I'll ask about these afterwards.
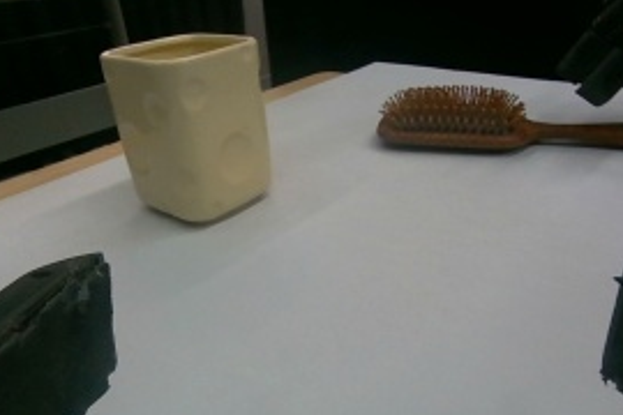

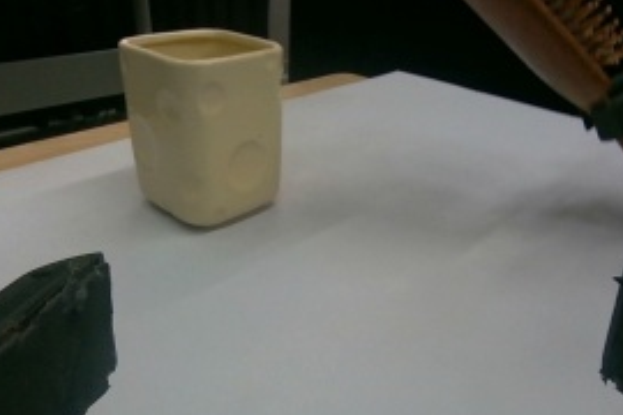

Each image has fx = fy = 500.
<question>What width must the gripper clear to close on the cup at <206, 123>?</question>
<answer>97 mm</answer>
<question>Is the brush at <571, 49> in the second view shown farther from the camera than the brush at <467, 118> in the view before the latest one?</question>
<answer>No</answer>
